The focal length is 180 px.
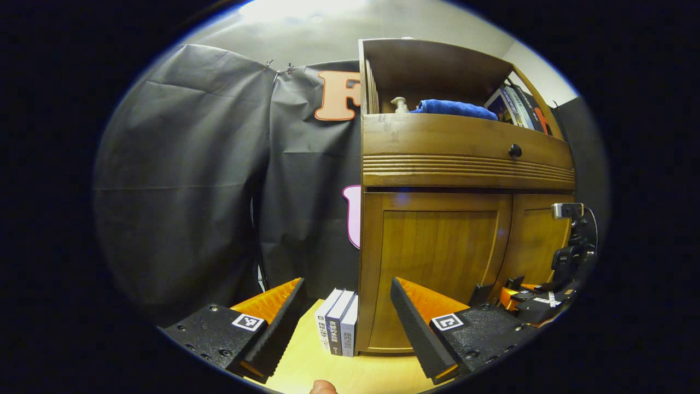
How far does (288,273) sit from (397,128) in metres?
0.64

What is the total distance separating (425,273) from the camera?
25.7 cm

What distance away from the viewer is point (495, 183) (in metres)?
0.21

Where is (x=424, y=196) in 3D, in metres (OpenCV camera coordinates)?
(0.115, -0.005, 0.250)

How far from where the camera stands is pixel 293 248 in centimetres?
59.2

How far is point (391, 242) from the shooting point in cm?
26.7

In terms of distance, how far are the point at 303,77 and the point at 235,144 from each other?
57.6cm

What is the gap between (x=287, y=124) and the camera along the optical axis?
634 millimetres

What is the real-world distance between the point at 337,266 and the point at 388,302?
395 mm

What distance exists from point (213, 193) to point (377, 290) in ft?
1.64

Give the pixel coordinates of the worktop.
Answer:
[306,369]

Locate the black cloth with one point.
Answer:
(191, 175)

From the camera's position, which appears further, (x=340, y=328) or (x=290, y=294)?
(x=340, y=328)

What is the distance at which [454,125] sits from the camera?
0.777ft

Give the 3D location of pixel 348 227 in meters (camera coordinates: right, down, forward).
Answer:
(-0.004, 0.116, 0.630)

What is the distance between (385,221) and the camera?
0.27 m

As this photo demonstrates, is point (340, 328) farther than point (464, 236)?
Yes

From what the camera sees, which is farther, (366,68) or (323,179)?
(323,179)

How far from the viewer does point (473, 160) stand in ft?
0.74
